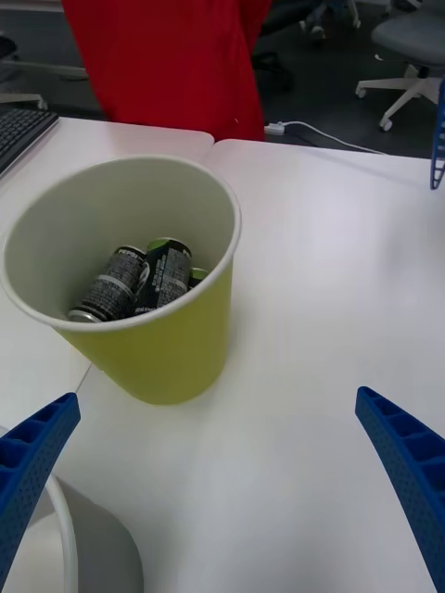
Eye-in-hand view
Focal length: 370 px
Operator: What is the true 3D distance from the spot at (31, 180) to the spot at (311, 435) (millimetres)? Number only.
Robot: 736
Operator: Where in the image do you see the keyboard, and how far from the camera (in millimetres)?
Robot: (19, 131), 856 millimeters
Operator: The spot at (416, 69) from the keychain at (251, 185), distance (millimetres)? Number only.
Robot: not in the image
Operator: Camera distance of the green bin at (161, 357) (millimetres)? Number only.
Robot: 319
